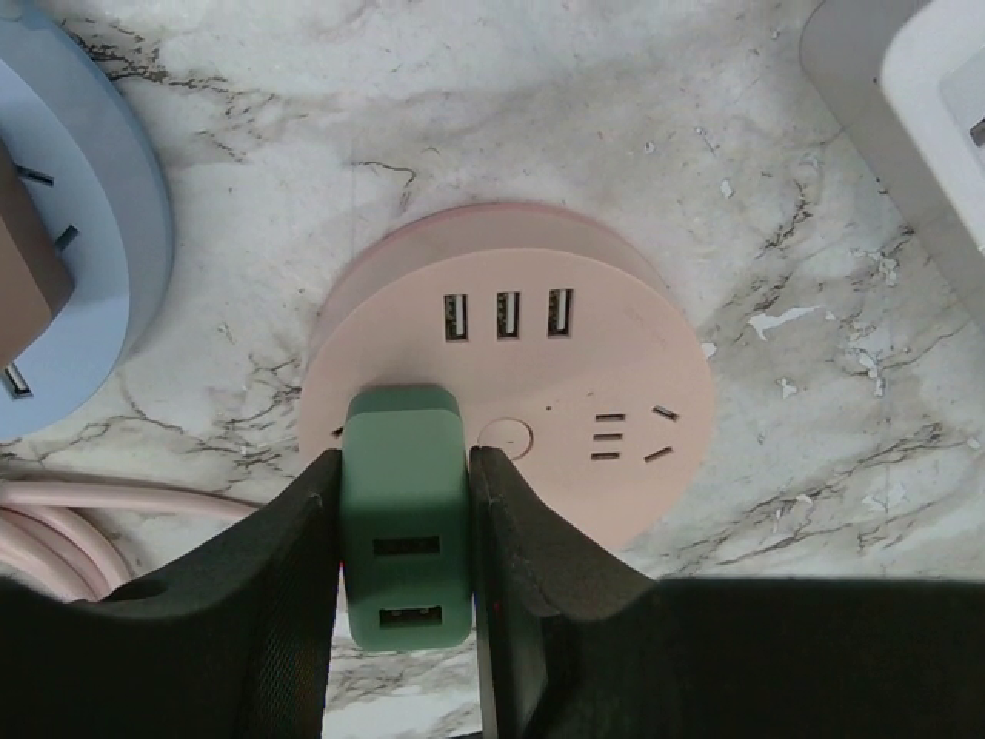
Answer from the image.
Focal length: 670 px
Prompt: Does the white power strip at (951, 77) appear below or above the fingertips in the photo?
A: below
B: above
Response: B

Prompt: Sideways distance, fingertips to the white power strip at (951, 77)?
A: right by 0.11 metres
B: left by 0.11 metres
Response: A

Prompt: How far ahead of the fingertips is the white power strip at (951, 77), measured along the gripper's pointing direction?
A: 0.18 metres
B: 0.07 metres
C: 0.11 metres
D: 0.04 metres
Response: D

